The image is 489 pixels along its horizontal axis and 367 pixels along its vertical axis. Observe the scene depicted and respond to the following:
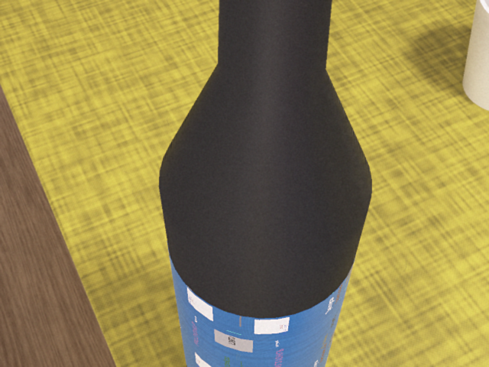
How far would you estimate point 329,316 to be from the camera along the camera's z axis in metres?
0.269

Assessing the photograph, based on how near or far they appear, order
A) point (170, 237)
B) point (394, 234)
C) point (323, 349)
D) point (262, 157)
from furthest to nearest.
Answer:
point (394, 234)
point (323, 349)
point (170, 237)
point (262, 157)

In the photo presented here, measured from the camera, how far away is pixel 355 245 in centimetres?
23.7

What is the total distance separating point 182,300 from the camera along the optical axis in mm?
270

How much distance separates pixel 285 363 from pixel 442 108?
0.984ft

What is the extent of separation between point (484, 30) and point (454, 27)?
112mm

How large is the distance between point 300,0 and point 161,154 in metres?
0.332

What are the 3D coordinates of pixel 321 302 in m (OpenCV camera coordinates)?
(0.029, 0.044, 0.248)

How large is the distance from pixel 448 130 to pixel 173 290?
0.785 ft

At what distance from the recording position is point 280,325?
0.250 m

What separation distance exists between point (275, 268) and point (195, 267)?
0.032 metres

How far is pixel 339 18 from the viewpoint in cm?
57.7

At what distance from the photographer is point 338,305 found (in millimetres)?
273

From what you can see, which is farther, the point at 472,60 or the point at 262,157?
the point at 472,60

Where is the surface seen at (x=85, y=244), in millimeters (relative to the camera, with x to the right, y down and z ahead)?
(-104, 40, 438)

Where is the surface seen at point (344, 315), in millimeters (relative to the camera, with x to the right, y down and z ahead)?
(62, 81, 409)

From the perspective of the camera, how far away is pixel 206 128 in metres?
0.202

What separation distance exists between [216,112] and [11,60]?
1.302 feet

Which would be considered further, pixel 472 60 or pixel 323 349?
pixel 472 60

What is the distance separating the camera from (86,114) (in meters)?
0.507

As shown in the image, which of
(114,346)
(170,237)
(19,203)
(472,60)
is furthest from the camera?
(19,203)

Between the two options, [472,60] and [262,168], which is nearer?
[262,168]

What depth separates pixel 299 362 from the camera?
11.32 inches
